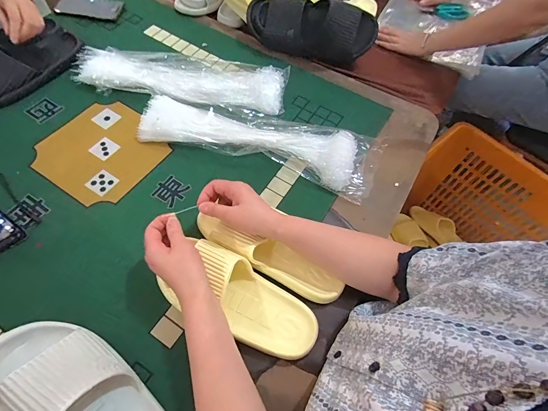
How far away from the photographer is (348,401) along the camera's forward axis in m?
0.30

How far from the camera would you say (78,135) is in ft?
2.02

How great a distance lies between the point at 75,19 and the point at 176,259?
2.564ft

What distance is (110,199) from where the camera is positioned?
548 mm

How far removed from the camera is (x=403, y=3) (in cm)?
94.9

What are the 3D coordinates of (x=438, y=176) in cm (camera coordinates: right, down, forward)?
(55.6, -10.0, 102.1)

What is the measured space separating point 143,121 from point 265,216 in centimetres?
35.7

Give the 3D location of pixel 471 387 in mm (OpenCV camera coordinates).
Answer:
(145, 133, 221)

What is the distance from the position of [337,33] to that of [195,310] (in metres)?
0.67

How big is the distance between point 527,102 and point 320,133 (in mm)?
622

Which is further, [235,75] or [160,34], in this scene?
[160,34]

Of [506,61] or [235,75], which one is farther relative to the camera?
[506,61]

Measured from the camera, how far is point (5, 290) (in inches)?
18.24

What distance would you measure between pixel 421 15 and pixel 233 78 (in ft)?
2.21

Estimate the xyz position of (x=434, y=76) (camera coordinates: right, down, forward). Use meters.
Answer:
(0.402, -0.323, 0.758)

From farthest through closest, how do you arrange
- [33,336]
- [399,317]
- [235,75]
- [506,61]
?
[506,61], [235,75], [33,336], [399,317]

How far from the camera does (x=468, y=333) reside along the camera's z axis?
0.832ft

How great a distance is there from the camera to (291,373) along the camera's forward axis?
0.43 metres

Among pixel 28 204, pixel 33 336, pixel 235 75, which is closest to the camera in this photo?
pixel 33 336

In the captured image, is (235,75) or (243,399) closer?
(243,399)

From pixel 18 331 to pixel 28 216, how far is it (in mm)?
226

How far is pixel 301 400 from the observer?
0.41 metres

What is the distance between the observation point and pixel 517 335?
23.0 centimetres
